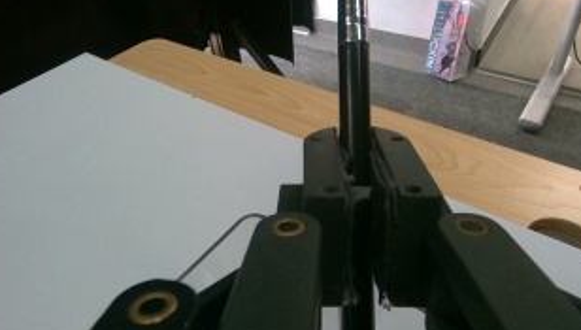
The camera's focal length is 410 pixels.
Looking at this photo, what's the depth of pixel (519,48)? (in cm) 171.6 cm
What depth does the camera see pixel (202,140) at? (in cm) 37.1 cm
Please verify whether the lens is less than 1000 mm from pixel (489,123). No
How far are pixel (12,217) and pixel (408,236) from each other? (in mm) 339 mm
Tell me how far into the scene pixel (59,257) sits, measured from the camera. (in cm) 29.3 cm
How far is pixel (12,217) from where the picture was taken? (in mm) 323 mm
